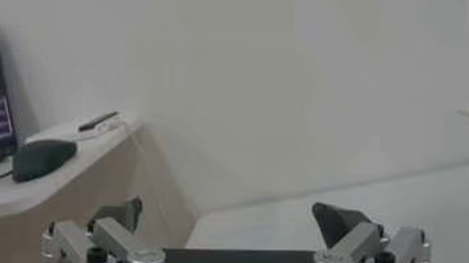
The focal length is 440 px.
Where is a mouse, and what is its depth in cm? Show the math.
Position in the image: (40, 158)
Edge pixels: (14, 167), (76, 146)
Size in pixels = sqrt((76 - 14)^2 + (167 - 146)^2) = 65 px
Actual size: about 8.6 cm
Depth = focal length * actual size / size in pixels = 440 * 8.6 / 65 = 58.2 cm
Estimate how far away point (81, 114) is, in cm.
84.8
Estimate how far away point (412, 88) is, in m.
0.70
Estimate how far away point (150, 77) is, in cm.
80.1
